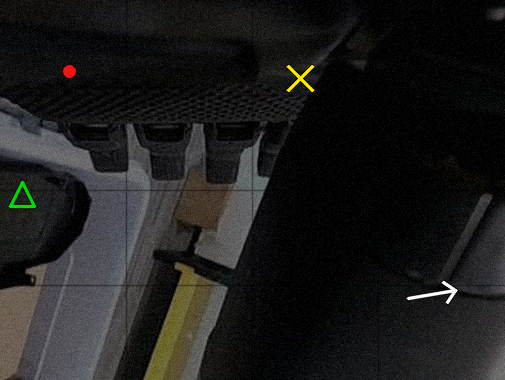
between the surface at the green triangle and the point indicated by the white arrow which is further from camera the surface at the green triangle
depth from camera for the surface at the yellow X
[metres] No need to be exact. 0.08 metres
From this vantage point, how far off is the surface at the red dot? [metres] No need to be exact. 0.06 metres
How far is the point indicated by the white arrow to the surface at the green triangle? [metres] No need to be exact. 0.52 metres
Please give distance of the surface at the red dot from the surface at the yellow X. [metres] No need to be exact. 0.04 metres
